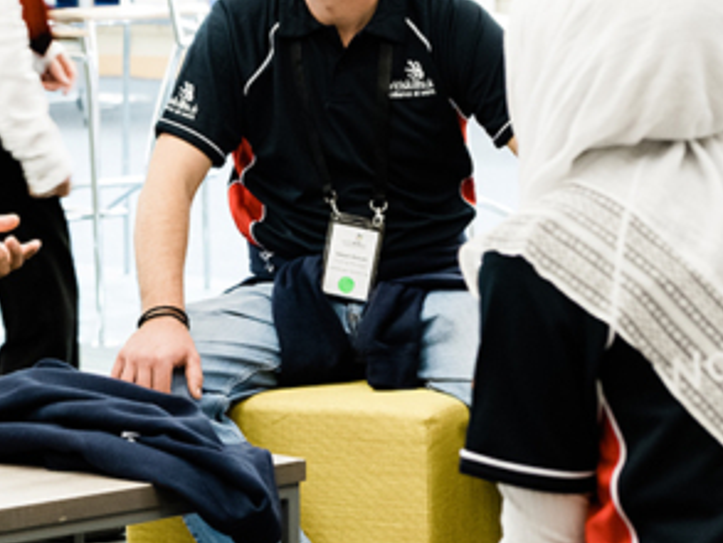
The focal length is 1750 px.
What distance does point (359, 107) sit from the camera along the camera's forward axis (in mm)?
2886

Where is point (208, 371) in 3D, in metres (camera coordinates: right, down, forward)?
(-0.24, 0.16, 2.71)

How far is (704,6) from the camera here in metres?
1.46

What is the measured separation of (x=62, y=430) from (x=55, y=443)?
1 centimetres

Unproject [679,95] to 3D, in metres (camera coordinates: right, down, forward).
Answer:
(0.26, -0.14, 1.44)

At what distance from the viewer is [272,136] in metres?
2.91

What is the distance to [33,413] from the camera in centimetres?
186

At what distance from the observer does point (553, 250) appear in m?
1.43

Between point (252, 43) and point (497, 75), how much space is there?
0.41m

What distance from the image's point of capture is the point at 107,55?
11543 millimetres

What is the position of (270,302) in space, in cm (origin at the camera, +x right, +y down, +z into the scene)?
(-15, 5, 286)

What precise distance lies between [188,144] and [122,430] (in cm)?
112

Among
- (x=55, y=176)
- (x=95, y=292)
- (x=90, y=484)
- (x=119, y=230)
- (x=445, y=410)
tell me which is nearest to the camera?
(x=90, y=484)

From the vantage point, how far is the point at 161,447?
5.91 feet

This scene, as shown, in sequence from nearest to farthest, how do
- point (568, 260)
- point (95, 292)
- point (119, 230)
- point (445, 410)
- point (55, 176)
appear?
point (568, 260) < point (445, 410) < point (55, 176) < point (95, 292) < point (119, 230)

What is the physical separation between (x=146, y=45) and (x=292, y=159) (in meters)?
8.59

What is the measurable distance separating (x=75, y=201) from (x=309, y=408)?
427 centimetres

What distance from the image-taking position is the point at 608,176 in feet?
4.87

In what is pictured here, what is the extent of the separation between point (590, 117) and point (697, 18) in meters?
0.12

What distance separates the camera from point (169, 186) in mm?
2871

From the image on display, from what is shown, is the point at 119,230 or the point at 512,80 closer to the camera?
the point at 512,80

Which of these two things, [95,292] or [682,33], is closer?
[682,33]

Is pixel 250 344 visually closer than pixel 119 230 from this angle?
Yes
